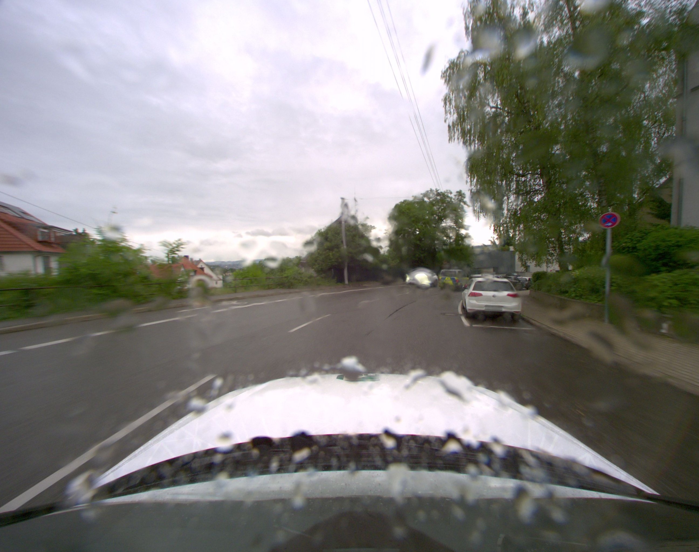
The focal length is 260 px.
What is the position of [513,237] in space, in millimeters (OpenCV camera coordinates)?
(10351, -2374, 17034)

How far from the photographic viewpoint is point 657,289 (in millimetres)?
5873

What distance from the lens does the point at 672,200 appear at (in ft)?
37.9

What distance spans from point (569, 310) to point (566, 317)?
1.56m

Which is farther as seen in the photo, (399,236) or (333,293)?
(399,236)

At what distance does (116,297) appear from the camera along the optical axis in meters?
9.79

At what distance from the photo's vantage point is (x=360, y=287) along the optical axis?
2413cm

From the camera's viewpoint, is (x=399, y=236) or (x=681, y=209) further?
(x=399, y=236)

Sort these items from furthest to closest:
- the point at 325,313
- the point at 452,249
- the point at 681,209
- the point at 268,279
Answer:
the point at 452,249
the point at 268,279
the point at 681,209
the point at 325,313

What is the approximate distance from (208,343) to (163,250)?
974cm

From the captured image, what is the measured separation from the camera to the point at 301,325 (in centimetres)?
754

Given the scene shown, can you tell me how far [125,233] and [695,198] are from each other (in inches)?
902

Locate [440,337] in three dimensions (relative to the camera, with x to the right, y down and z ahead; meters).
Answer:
(2.07, 1.51, 6.29)

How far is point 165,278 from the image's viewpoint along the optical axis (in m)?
12.5

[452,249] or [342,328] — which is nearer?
[342,328]

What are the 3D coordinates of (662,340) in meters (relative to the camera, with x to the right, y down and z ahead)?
(6.27, 1.32, 5.32)

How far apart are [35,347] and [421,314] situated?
9973 millimetres

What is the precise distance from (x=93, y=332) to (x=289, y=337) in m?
4.85

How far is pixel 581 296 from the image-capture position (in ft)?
29.9

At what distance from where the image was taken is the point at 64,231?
106ft

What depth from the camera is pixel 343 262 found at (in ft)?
85.8

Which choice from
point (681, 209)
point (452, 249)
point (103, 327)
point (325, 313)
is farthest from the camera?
point (452, 249)

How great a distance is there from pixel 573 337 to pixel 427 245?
1426 inches
